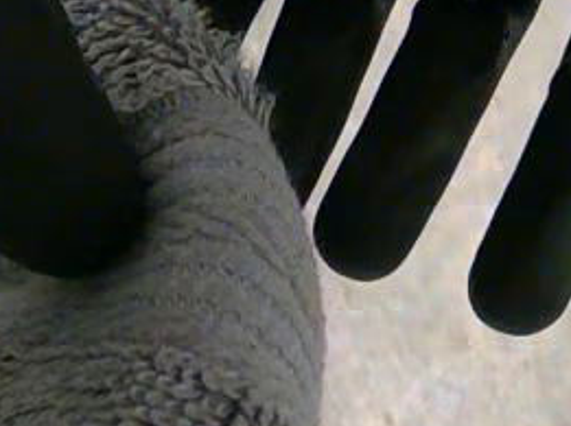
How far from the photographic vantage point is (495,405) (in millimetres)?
651

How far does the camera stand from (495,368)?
0.663m

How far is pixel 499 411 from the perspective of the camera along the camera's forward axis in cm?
64.9

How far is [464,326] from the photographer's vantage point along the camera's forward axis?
0.689 metres

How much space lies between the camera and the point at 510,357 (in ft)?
2.165

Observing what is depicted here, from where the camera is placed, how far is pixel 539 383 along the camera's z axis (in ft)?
2.107

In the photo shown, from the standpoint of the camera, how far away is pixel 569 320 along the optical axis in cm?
64.9
